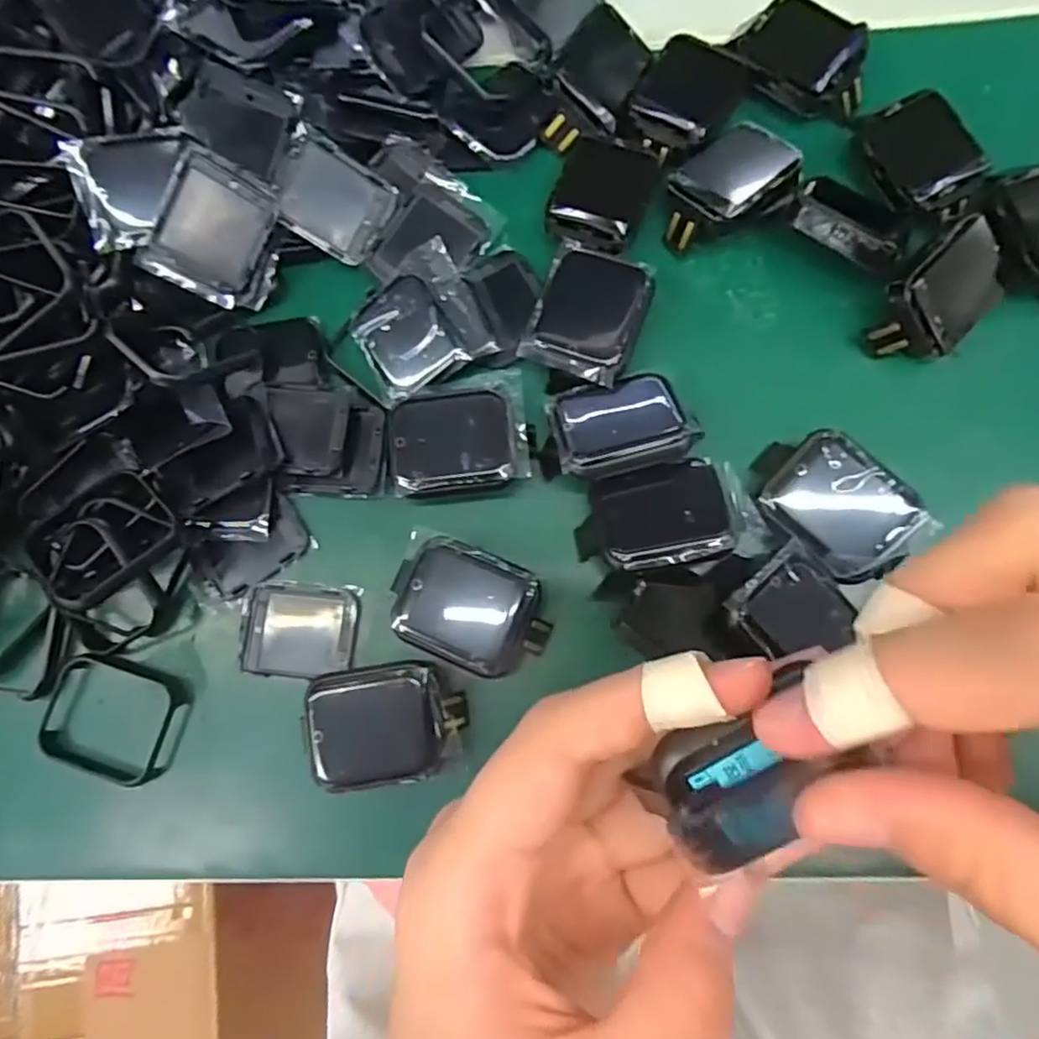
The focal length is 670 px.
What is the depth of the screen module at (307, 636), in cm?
23.0
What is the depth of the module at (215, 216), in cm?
23.3
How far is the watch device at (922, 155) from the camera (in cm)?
22.9
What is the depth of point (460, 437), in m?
0.218
